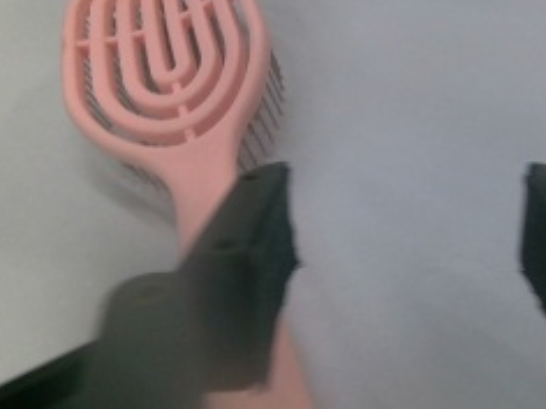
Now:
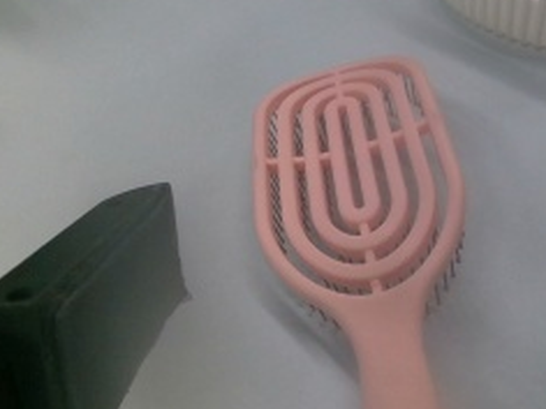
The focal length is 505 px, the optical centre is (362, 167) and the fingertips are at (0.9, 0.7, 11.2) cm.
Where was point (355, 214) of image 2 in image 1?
[166, 76]
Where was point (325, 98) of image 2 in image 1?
out of view
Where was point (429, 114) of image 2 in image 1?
out of view
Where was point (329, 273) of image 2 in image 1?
[144, 131]
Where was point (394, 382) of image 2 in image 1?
[207, 209]
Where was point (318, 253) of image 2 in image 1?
[132, 116]
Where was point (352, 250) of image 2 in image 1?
[165, 108]
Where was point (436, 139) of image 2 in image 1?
out of view
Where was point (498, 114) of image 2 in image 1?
out of view
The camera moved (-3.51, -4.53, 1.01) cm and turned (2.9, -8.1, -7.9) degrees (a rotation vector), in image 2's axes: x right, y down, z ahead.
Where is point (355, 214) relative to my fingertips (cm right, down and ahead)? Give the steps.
In image 1: (166, 76)
Lens distortion: small
With the camera's turn undone = (166, 76) rotated by (-2.9, 8.1, 7.9) degrees = (257, 85)
Disparity in y = 85 - 214 = -129 px
Pixels from centre = 85 - 167 = -82 px
Depth = (focal length × move down - pixels from centre × move ahead) / disparity = (505 × (-4.53) - (-82) × 1.01) / (-129) = (-2287.65 - (-82.82)) / (-129) = -2204.83 / (-129) = 17.1 cm
Right of the camera = (x - centre x) × depth / focal length = (355 - 362) × 17.1 / 505 = -0.2 cm
Down from the camera = (y - centre y) × depth / focal length = (214 - 167) × 17.1 / 505 = 1.6 cm
Offset = (right, down, depth) - fingertips = (-0.2, 1.6, 17.1) - (0.9, 0.7, 11.2) = (-1.1, 0.9, 5.9) cm
Is that point where the fingertips would close? no
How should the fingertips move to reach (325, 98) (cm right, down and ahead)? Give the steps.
In image 1: out of view, so can't triangulate
Depth by eye ≈ 21.1 cm
Right of the camera = (x - centre x) × depth / focal length = (325 - 362) × 21.1 / 505 = -1.5 cm
Down from the camera = (y - centre y) × depth / focal length = (98 - 167) × 21.1 / 505 = -2.9 cm
Offset = (right, down, depth) - fingertips = (-1.5, -2.9, 21.1) - (0.9, 0.7, 11.2) = (-2.4, -3.6, 9.9) cm
Is that point where the fingertips would close? no
